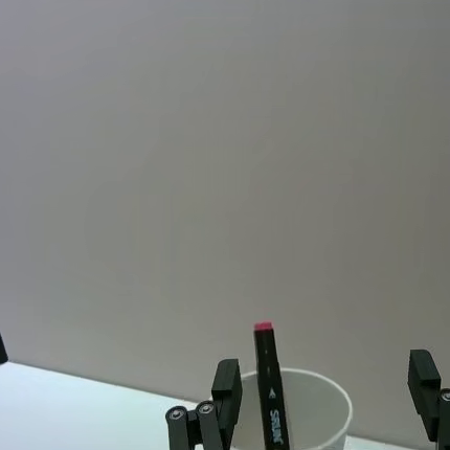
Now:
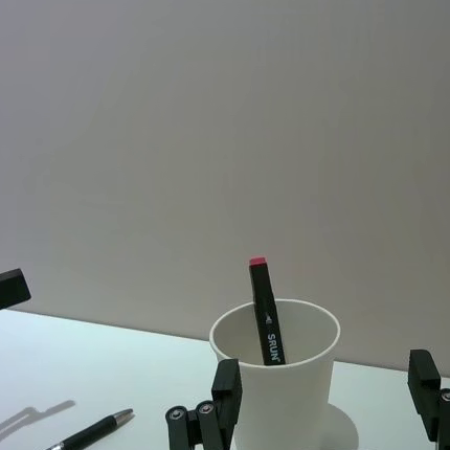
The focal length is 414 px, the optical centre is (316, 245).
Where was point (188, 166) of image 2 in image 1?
[200, 220]
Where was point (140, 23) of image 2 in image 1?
[162, 79]
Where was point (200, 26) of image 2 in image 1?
[219, 82]
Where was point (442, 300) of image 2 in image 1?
out of view
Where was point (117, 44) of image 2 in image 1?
[138, 98]
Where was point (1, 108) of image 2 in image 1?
[23, 158]
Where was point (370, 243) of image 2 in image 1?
[389, 308]
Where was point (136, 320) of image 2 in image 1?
[137, 379]
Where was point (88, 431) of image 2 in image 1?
out of view
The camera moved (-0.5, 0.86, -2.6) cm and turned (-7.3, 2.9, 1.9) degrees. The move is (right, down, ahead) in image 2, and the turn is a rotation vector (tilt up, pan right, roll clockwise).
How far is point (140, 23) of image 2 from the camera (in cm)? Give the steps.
Match in image 1: (162, 79)
Lens distortion: small
With the camera's turn undone = (162, 79) rotated by (7.3, -2.9, -1.9) degrees = (120, 16)
Parallax in x = 120 - 140 = -20 px
Pixels from centre = 120 - 316 = -196 px
Depth = (focal length * move right - pixels from centre * move ahead) / parallax = (414 * (-0.5) - (-196) * (-2.6)) / (-20) = (-207 - 509.6) / (-20) = -716.6 / (-20) = 35.8 cm
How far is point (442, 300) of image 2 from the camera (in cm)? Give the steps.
Match in image 1: out of view, so can't triangulate
Depth ~ 40.1 cm
